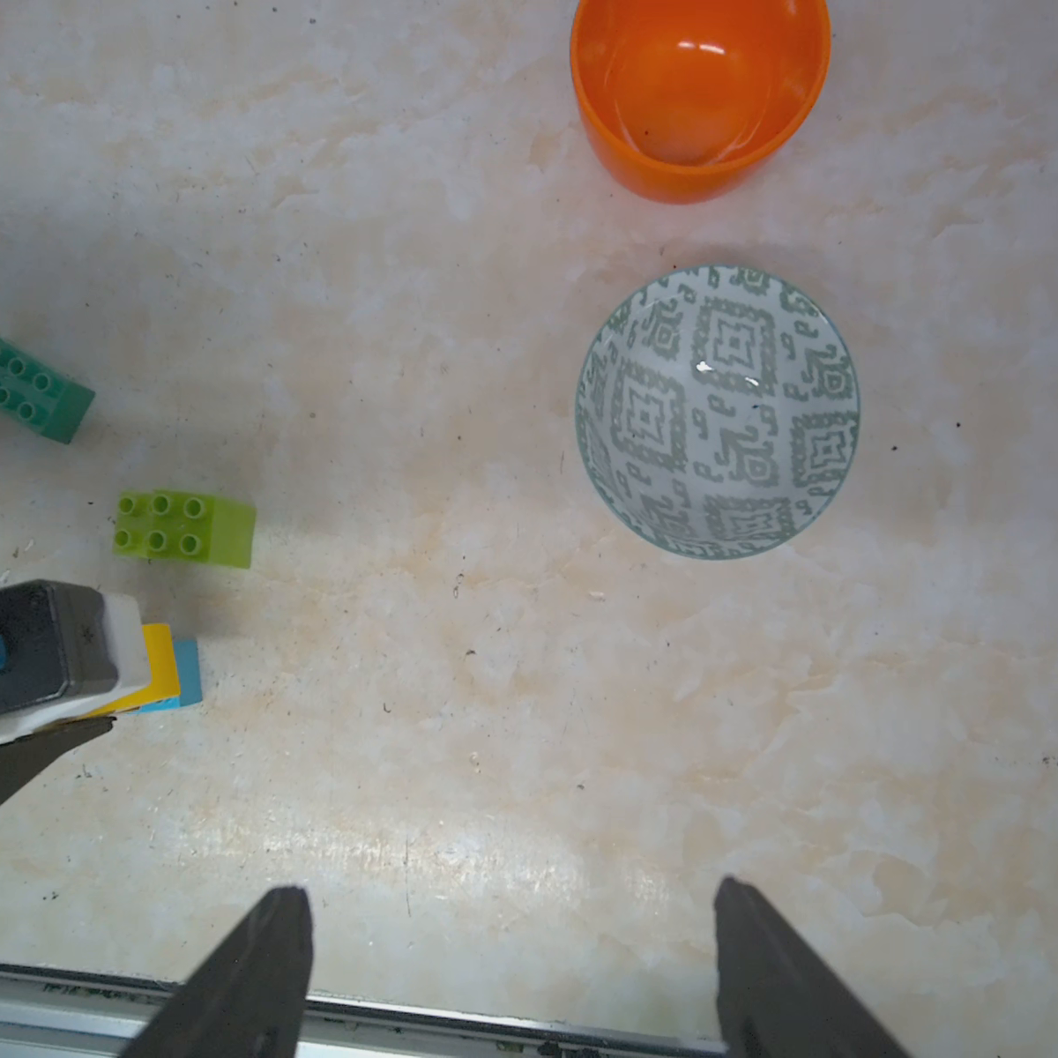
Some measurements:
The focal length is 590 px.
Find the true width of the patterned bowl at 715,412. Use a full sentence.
The real width of the patterned bowl at 715,412 is roughly 11.4cm.
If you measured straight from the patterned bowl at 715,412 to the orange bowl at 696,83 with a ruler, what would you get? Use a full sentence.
From the patterned bowl at 715,412 to the orange bowl at 696,83 it is 14.8cm.
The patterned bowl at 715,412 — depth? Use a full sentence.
The camera's distance to the patterned bowl at 715,412 comes out to 28.1cm.
